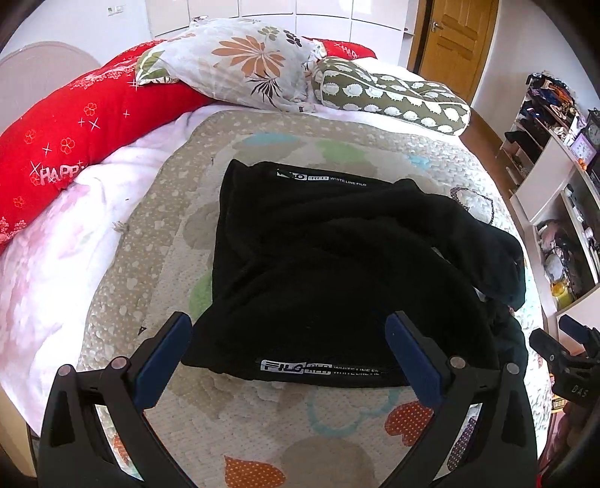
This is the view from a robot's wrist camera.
In this picture, how far from the camera is the spot at pixel (194,367)? Answer: approximately 19.9 centimetres
Of the spot at pixel (308,404) and the spot at pixel (318,96), which has the smaller depth? Answer: the spot at pixel (308,404)
Next, the distance between the spot at pixel (318,96) and the spot at pixel (302,309). Answer: approximately 48.2 centimetres
Could you estimate how far the spot at pixel (302,309) is from the camera? Answer: approximately 19.6 centimetres
The spot at pixel (219,152) or the spot at pixel (215,255): which one is nearer the camera? Answer: the spot at pixel (215,255)
does the spot at pixel (474,225) exceed 40 centimetres in distance from the camera
True or false? Answer: false
If you stretched a string from the spot at pixel (474,225) straight to the spot at pixel (308,404), how long would it be? Answer: approximately 30.8 centimetres
Estimate the distance that separates the spot at pixel (219,152) and the spot at pixel (194,367). Answer: approximately 33.2 centimetres
